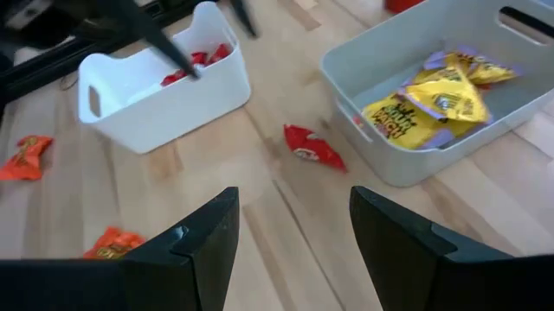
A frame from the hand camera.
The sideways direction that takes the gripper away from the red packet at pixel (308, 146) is left.
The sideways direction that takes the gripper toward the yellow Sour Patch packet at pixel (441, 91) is right.
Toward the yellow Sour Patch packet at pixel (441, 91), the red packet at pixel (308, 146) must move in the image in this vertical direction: up.
